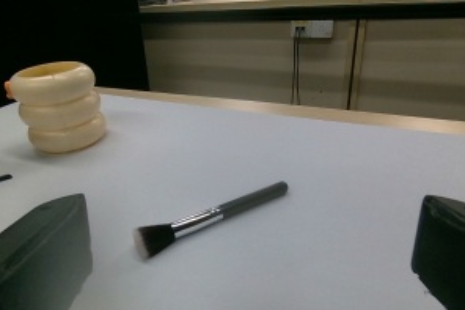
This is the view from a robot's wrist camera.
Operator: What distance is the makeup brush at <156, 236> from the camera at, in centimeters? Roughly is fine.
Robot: 27 cm
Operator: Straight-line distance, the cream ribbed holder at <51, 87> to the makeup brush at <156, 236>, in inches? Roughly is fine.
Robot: 10 in
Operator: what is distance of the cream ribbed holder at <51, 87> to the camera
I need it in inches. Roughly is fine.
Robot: 16 in
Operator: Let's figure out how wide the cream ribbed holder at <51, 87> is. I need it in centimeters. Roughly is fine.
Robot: 10 cm
